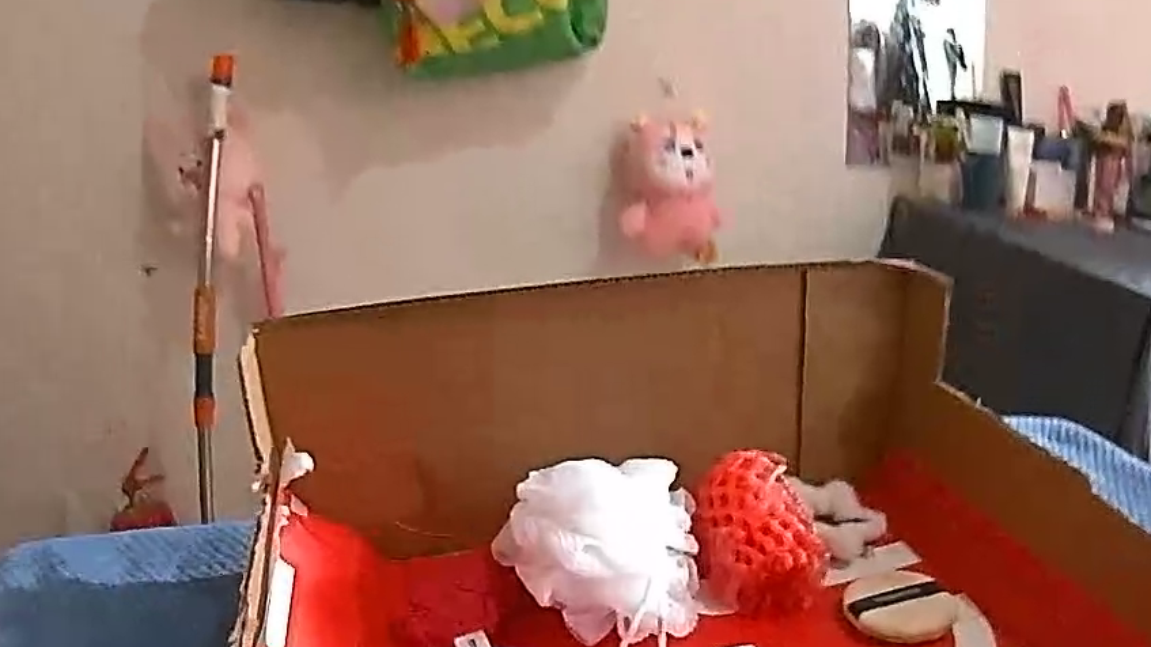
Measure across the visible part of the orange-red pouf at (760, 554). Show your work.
Real size: about 7.8 cm
Opposite edges: (719, 459), (785, 612)
Size in pixels = sqrt((785 - 719)^2 + (612 - 459)^2) = 167 px
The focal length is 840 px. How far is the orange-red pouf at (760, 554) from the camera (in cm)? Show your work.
Depth = focal length * real size / size in pixels = 840 * 7.8 / 167 = 39.2 cm
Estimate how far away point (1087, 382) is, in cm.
95.7
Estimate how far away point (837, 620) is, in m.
0.373
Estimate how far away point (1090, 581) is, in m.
0.334
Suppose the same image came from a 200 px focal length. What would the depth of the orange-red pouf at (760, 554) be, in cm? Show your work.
Depth = focal length * real size / size in pixels = 200 * 7.8 / 167 = 9.3 cm
